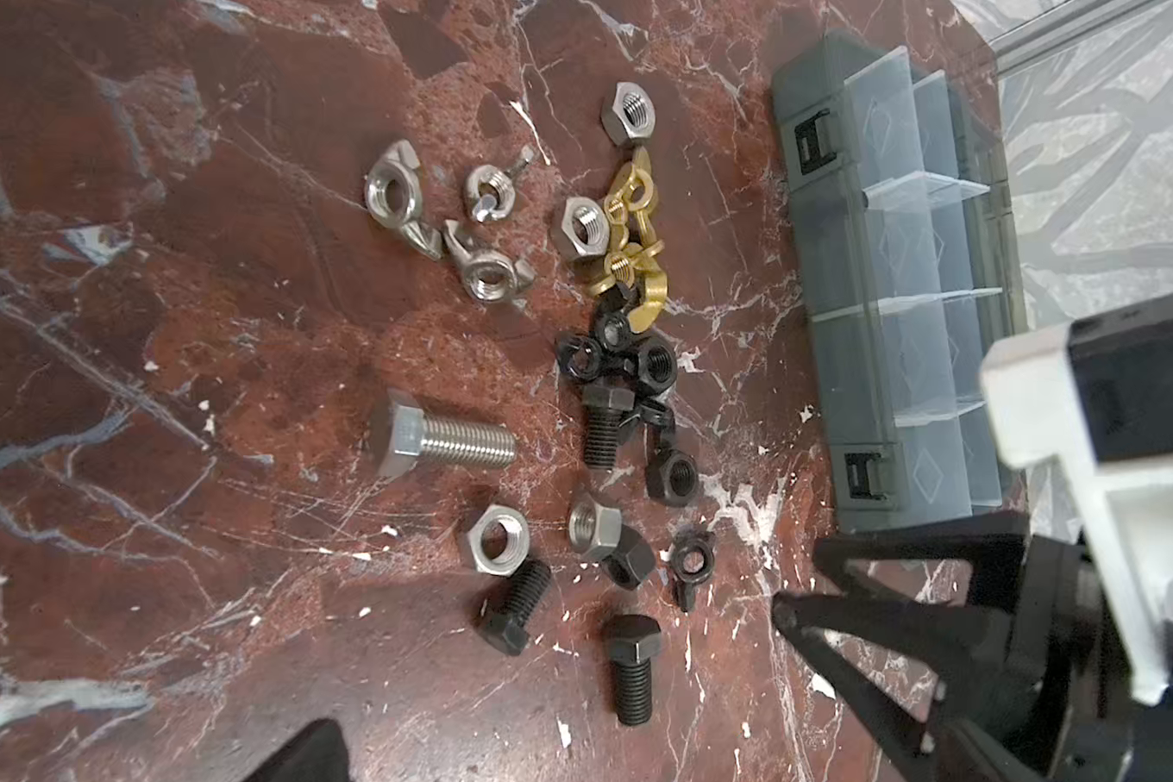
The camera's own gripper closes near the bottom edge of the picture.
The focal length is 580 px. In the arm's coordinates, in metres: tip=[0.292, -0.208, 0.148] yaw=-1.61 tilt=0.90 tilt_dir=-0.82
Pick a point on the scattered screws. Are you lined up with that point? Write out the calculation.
Scattered screws: at (446, 441)
Spot straight below the gripper: (366, 629)
Gap right in the picture: about 0.017 m
Gap up in the picture: about 0.059 m
Picture right, in the arm's axes = (cos(yaw), sin(yaw)) = (cos(-1.61), sin(-1.61)) = (-0.039, -0.999)
Picture up, in the arm's axes = (-sin(yaw), cos(yaw)) = (0.999, -0.039)
Move = gap right * picture right + gap up * picture up = 0.017 * (-0.039, -0.999) + 0.059 * (0.999, -0.039) = (0.058, -0.019) m
New position = tip + move = (0.292, -0.208) + (0.058, -0.019) = (0.350, -0.227) m
Length of the move = sqrt(0.058^2 + (-0.019)^2) = 0.061 m
Lined up (within 0.02 m)? 0.061 >= 0.02, so no
